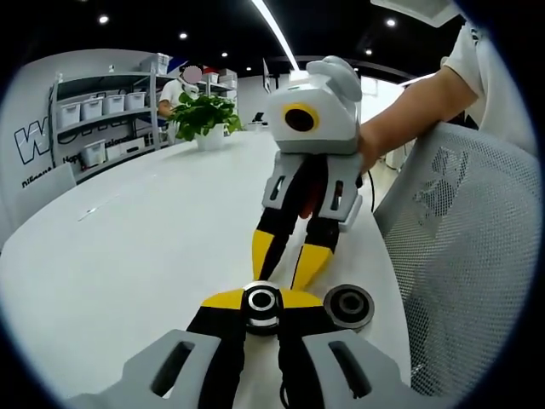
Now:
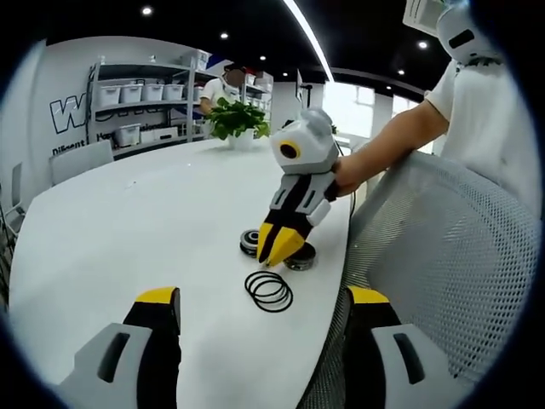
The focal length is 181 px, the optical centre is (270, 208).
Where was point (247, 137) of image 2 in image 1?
[217, 135]
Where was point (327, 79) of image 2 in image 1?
[292, 68]
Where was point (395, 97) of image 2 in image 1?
[363, 78]
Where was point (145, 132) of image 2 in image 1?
[111, 148]
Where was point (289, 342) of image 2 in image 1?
out of view
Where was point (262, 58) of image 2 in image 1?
[224, 54]
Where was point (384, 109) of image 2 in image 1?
hidden
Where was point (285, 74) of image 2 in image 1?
[249, 69]
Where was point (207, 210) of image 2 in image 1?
[175, 241]
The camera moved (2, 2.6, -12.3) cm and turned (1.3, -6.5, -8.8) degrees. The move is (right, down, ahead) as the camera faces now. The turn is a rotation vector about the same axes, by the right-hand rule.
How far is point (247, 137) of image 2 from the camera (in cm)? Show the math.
Match in image 1: (217, 135)
Lens distortion: too large to triangulate
Estimated depth ≈ 93.5 cm
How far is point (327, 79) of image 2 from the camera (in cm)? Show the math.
Match in image 1: (292, 68)
Lens distortion: too large to triangulate
Estimated depth ≈ 425.5 cm
